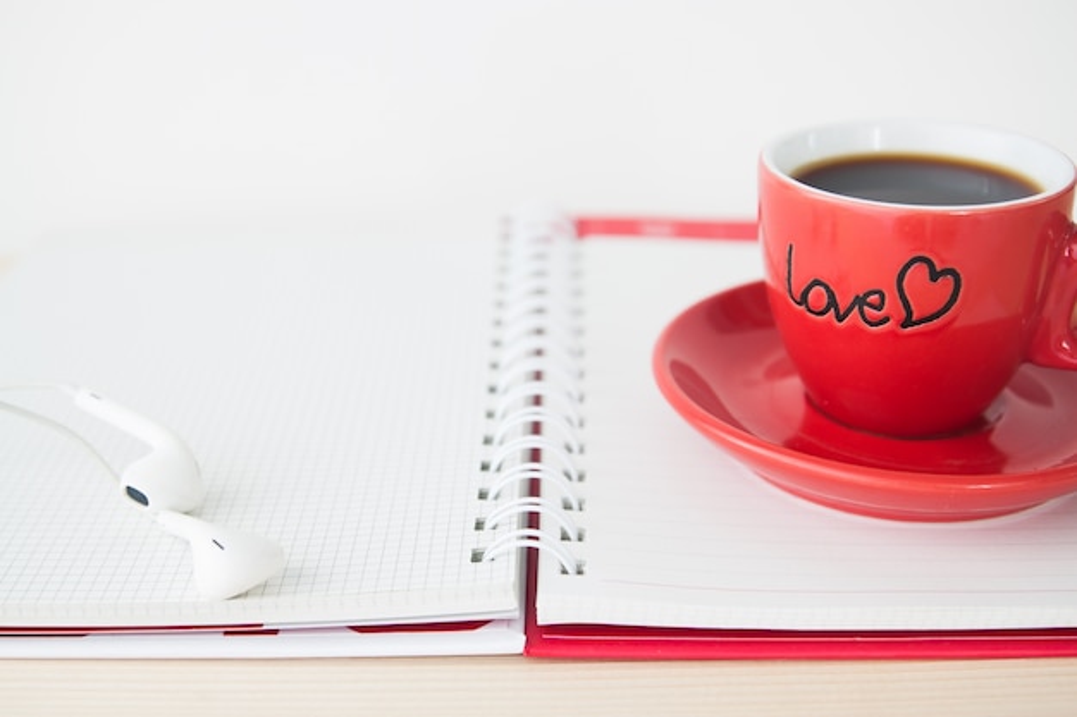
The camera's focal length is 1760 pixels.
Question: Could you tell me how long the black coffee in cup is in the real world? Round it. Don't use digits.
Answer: Two inches

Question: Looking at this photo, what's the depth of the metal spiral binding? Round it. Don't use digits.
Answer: Seventeen inches

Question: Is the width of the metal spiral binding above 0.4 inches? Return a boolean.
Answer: True

